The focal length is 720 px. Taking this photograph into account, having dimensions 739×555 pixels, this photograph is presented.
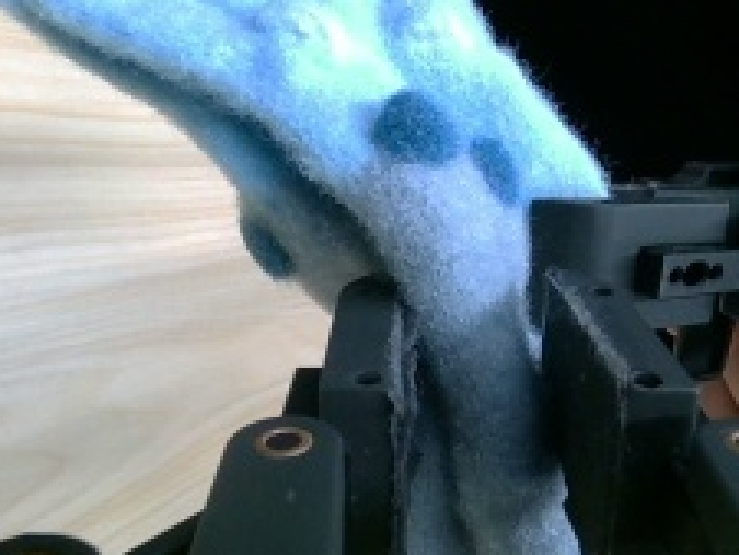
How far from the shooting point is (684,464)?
0.07 metres

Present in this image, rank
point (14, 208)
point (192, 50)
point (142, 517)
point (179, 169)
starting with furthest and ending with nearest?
point (179, 169)
point (14, 208)
point (142, 517)
point (192, 50)

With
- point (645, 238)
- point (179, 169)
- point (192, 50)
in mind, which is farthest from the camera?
point (179, 169)

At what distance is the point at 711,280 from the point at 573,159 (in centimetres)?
3.5

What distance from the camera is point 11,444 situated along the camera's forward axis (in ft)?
0.72

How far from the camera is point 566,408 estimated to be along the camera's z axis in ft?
0.29

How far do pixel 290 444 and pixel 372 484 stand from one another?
0.01 meters

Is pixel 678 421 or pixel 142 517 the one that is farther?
pixel 142 517

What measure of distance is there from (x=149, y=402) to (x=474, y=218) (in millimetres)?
194

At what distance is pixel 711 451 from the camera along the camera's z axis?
0.215 ft

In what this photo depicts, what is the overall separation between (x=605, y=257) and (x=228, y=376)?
20.0 cm

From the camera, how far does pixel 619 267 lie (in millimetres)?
125

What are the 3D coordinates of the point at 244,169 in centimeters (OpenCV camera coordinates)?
(-1.8, -1.6, 10.5)

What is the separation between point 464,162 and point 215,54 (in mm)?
36

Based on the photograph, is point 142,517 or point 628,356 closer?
point 628,356

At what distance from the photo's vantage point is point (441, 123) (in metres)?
0.10

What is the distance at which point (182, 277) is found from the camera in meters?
0.30

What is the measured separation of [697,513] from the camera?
0.07 m

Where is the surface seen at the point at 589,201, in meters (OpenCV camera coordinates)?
(0.037, -0.013, 0.118)

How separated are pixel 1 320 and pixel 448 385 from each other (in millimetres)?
192

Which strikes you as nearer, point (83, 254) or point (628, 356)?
point (628, 356)

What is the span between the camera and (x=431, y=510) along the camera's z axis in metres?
0.10

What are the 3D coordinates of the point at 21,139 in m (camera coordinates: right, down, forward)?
(-0.132, -0.053, 0.280)
